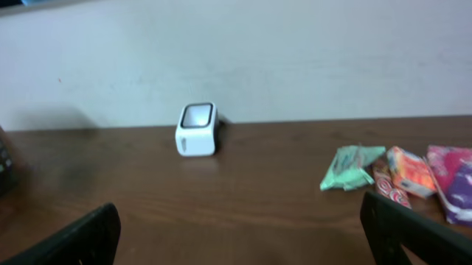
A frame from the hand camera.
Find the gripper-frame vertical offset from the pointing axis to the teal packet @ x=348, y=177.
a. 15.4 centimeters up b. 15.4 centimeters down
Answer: b
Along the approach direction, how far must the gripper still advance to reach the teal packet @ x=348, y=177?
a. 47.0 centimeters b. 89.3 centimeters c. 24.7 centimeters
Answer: c
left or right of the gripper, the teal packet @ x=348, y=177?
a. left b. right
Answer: b
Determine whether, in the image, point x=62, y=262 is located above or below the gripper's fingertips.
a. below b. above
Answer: a
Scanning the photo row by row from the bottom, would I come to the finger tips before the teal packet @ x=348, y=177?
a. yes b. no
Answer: a
